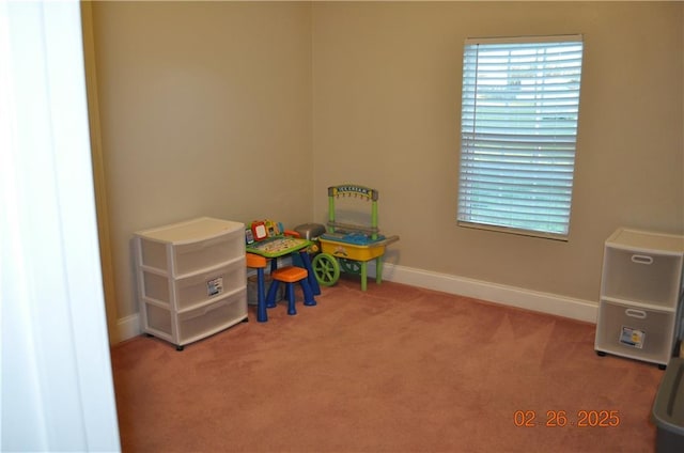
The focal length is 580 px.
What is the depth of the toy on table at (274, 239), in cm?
362.1
